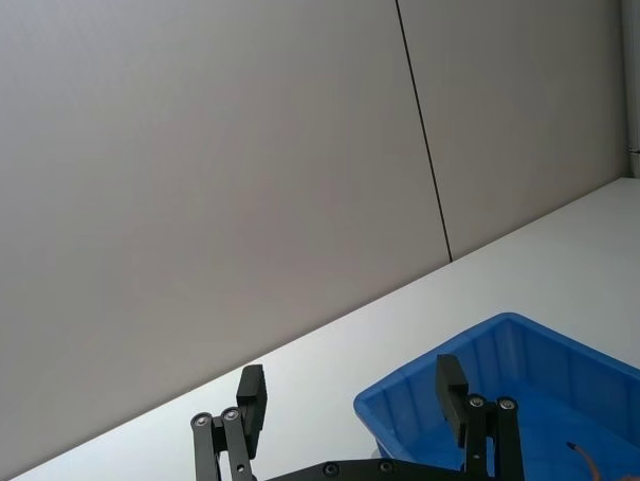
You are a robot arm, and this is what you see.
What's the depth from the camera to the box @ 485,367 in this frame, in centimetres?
About 37.9 cm from the camera.
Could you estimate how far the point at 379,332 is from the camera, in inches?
The camera is 21.3 in from the point at 379,332.
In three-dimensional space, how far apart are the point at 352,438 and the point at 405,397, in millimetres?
Straight line: 86 mm.
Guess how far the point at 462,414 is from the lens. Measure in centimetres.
The point at 462,414 sits about 15.7 cm away.
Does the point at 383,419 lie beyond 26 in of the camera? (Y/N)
N.
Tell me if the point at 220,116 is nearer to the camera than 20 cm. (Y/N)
N.
